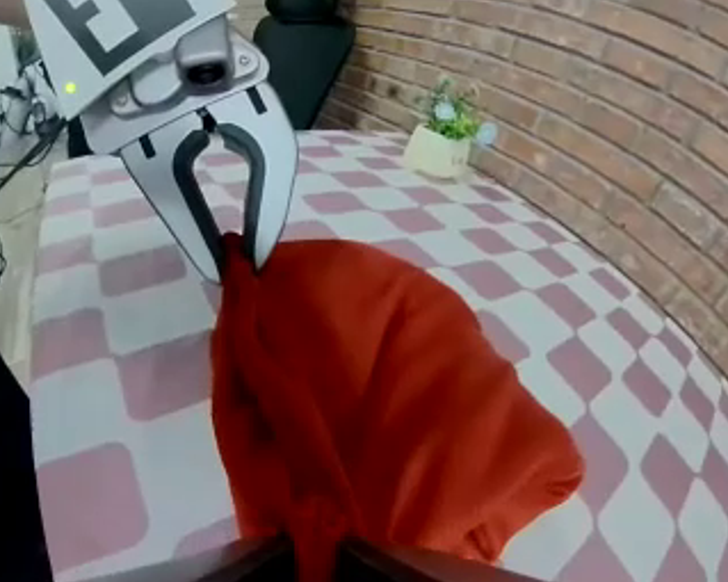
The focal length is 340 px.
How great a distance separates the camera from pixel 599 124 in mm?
551

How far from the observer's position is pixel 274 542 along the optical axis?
8.6 cm

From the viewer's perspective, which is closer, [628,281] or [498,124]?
[628,281]

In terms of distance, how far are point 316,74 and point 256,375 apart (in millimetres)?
1045

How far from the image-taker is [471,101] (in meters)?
0.746

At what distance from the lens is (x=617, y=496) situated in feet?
0.712

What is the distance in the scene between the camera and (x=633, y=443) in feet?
0.870

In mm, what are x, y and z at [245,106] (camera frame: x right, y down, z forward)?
(-62, -104, 180)

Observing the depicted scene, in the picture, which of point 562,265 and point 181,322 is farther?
point 562,265

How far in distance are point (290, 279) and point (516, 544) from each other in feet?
0.730

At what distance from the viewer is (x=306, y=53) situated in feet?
3.159

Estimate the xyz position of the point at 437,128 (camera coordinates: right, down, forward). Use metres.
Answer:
(0.133, -0.294, 0.619)

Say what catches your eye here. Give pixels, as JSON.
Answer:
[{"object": "brick wall", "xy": [674, 117]}, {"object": "cloth", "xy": [377, 402]}]

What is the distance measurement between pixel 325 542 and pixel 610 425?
0.311 meters

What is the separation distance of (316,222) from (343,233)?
39 millimetres

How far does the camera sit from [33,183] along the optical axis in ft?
6.197

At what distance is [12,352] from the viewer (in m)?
0.926

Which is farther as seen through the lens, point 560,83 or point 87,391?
point 560,83
